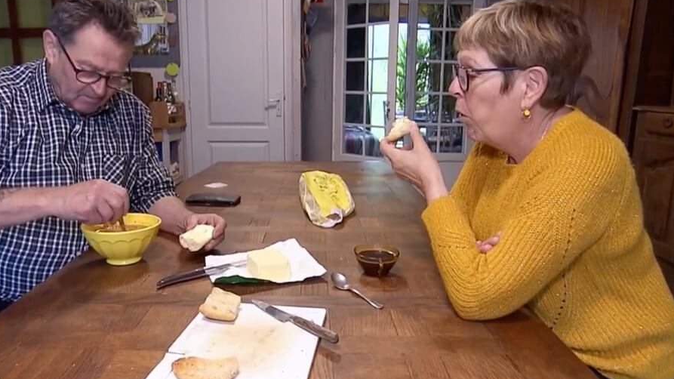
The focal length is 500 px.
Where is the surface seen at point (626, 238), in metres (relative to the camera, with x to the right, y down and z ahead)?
(0.47, 0.08, 0.85)

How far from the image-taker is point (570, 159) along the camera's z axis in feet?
2.67

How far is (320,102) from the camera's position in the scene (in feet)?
14.7

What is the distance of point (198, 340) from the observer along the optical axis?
672 mm

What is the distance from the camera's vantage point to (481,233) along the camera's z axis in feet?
3.51

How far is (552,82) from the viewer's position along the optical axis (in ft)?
3.08

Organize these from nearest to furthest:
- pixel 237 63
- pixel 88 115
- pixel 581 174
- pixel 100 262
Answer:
pixel 581 174
pixel 100 262
pixel 88 115
pixel 237 63

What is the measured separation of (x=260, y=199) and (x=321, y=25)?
3.17 m

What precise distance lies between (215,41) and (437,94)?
1987 mm

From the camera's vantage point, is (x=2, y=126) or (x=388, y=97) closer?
(x=2, y=126)

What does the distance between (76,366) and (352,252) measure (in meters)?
0.59

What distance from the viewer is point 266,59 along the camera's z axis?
13.0ft

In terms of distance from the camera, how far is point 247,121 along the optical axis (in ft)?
13.4

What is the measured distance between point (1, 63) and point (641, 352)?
15.4 ft

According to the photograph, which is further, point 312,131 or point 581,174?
point 312,131

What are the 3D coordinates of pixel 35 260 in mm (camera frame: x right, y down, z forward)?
(-691, 161, 1094)

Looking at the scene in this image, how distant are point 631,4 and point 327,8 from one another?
2266 mm

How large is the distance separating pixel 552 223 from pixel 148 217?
0.80m

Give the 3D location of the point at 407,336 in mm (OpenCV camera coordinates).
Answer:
(98, 208, 718)

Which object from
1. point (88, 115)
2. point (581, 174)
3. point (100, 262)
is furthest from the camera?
point (88, 115)

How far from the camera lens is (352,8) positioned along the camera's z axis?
4.23 meters

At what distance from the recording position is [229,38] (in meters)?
3.93

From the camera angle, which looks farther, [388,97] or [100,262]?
[388,97]
